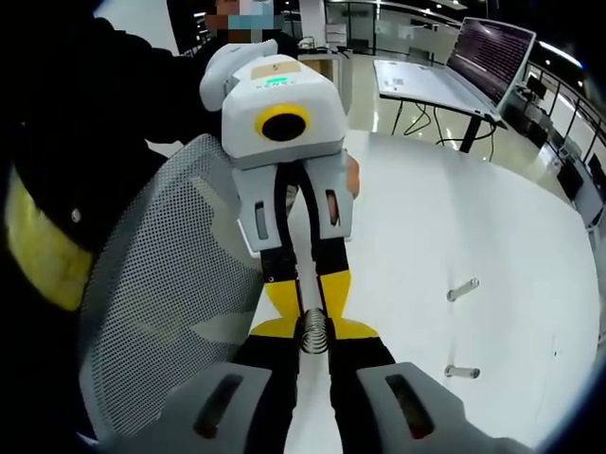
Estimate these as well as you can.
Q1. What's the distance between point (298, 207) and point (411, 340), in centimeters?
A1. 24.8 cm

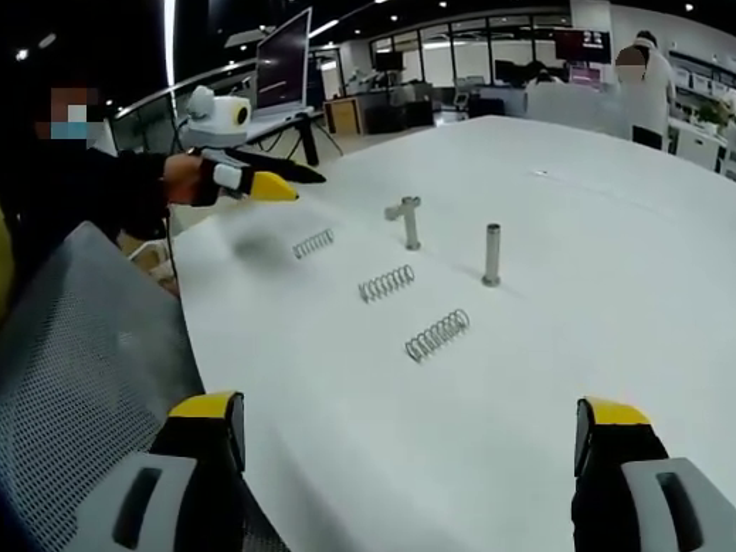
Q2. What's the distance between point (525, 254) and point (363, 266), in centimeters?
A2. 17.3 cm

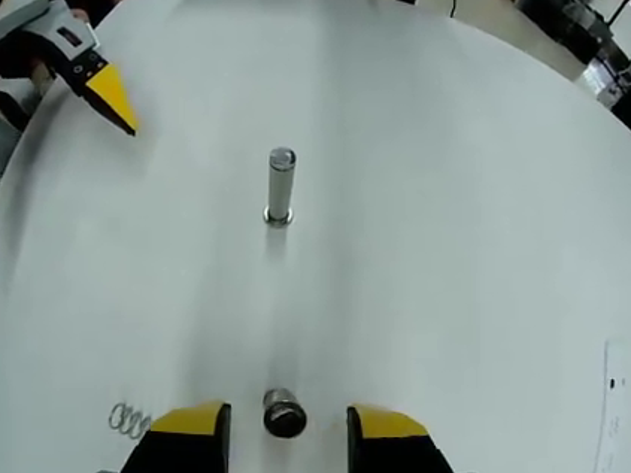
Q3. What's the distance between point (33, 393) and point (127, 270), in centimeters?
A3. 10.7 cm

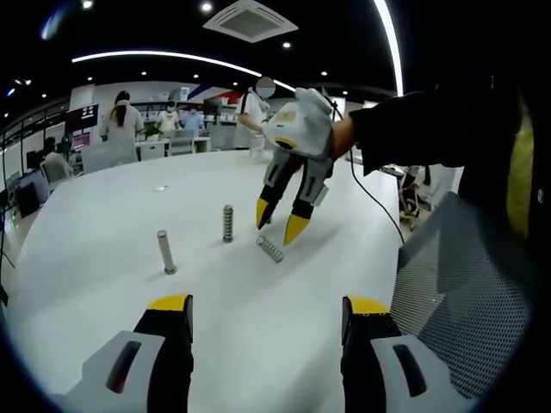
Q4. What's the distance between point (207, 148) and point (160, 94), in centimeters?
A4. 320.6 cm

